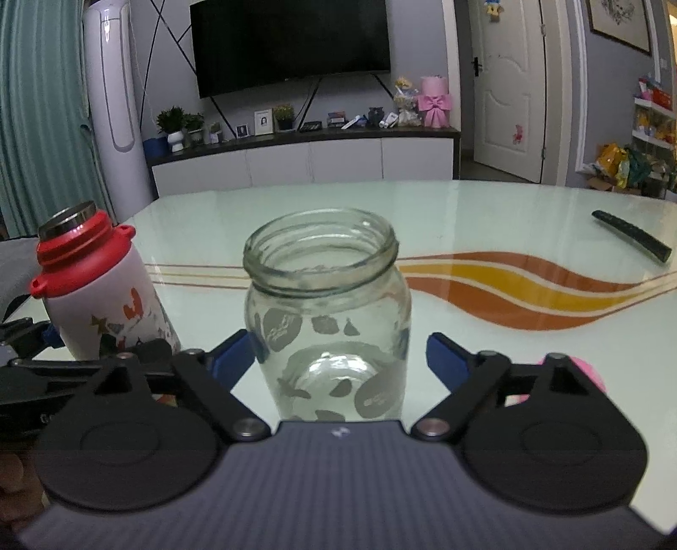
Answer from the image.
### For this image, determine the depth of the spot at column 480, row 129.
2.23m.

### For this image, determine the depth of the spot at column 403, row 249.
0.34m.

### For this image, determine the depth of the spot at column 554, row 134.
1.56m.

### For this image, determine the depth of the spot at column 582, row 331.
0.20m.

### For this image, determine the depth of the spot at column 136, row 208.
1.87m.

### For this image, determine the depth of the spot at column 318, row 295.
0.10m.

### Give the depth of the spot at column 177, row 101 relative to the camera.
1.75m.

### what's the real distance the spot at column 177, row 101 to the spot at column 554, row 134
2.50m.

